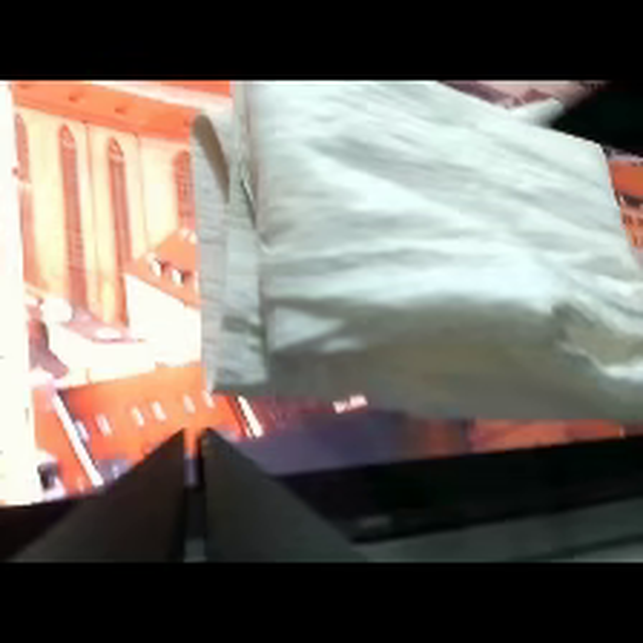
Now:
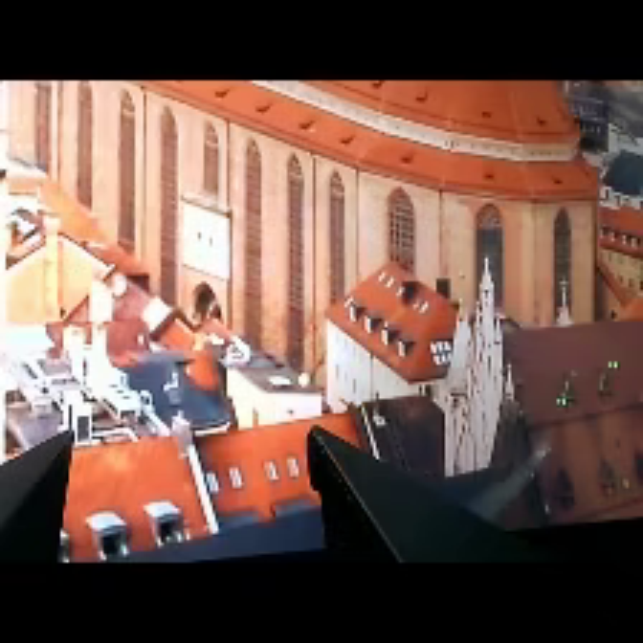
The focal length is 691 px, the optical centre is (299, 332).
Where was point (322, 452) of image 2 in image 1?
on the gripper
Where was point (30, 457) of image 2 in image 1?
on the gripper
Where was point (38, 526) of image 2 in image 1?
on the gripper
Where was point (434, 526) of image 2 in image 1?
on the gripper
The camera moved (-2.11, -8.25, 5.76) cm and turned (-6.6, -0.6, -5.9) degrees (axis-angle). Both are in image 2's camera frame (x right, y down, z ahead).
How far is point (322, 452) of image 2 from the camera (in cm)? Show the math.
Same point in image 1: it moves with the camera, so can't triangulate
Depth ≈ 15.1 cm
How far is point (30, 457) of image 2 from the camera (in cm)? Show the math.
Same point in image 1: it moves with the camera, so can't triangulate
Depth ≈ 13.9 cm
